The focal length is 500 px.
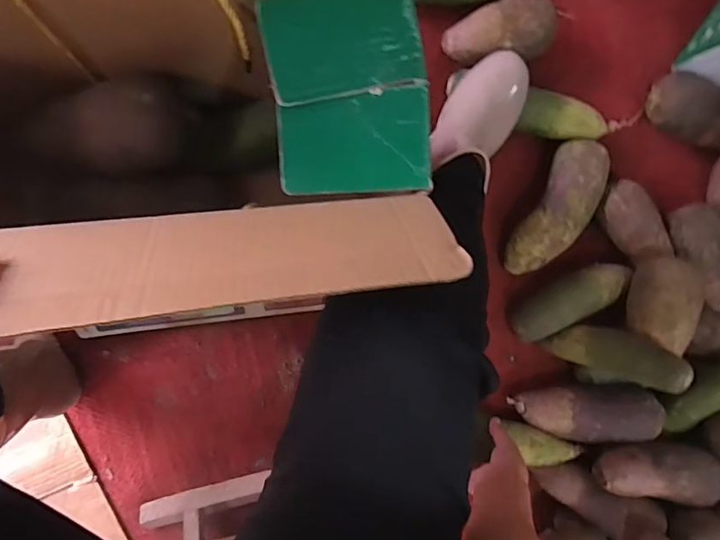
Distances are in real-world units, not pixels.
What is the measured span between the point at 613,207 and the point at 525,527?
16.70 inches

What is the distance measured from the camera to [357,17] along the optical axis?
1.038 feet

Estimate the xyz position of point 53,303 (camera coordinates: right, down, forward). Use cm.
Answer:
(-13.6, 1.5, 22.0)

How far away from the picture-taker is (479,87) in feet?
1.997

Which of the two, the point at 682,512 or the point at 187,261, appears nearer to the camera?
the point at 187,261

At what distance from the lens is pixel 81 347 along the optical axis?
62.4 cm

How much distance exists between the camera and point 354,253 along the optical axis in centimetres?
25.4

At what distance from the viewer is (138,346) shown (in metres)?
0.643

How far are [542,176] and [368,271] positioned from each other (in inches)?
21.38

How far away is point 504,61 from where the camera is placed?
0.621m

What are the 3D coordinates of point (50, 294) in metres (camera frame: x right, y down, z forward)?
(-0.141, 0.011, 0.226)

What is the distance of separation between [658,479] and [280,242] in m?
0.607

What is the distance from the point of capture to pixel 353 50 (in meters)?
0.318

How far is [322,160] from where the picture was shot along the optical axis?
1.037ft

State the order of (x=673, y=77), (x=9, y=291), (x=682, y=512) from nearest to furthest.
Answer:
(x=9, y=291) → (x=682, y=512) → (x=673, y=77)

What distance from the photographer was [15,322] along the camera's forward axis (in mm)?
211

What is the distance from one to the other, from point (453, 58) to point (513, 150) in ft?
0.480

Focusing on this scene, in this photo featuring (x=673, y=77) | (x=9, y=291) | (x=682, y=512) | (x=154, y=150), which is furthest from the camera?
(x=673, y=77)

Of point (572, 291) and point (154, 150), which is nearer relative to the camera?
point (154, 150)

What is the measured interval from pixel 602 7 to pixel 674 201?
0.293 m

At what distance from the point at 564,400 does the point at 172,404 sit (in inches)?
20.47

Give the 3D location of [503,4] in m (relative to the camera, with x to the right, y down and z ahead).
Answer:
(0.176, -0.324, 0.640)
